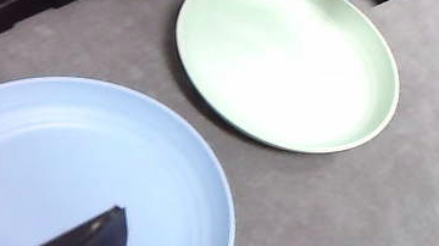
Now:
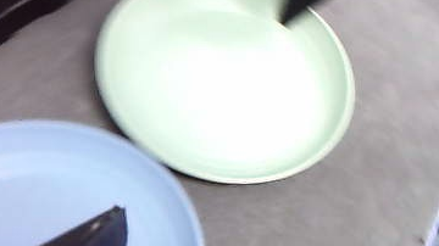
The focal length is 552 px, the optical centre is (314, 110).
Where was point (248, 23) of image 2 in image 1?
[298, 21]
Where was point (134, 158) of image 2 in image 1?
[179, 132]
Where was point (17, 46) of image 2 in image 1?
[81, 9]
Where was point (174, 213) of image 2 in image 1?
[209, 190]
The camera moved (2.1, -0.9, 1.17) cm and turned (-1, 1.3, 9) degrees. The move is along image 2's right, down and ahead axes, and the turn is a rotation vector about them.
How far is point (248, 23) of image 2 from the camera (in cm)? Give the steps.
In image 1: (298, 21)
Lens distortion: small
Corrected for the turn = (298, 21) rotated by (1, -1.3, -9) degrees = (271, 16)
Disparity in x = 271 - 248 = 23 px
Pixels from centre = 271 - 314 = -43 px
Depth = (focal length × move right - pixels from centre × move ahead) / disparity = (552 × 2.1 - (-43) × 1.17) / 23 = (1159.2 - (-50.31)) / 23 = 1209.51 / 23 = 52.6 cm
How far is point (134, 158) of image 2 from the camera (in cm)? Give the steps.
In image 1: (179, 132)
Lens distortion: small
Corrected for the turn = (179, 132) rotated by (1, -1.3, -9) degrees = (170, 144)
Disparity in x = 170 - 134 = 36 px
Pixels from centre = 170 - 314 = -144 px
Depth = (focal length × move right - pixels from centre × move ahead) / disparity = (552 × 2.1 - (-144) × 1.17) / 36 = (1159.2 - (-168.48)) / 36 = 1327.68 / 36 = 36.9 cm
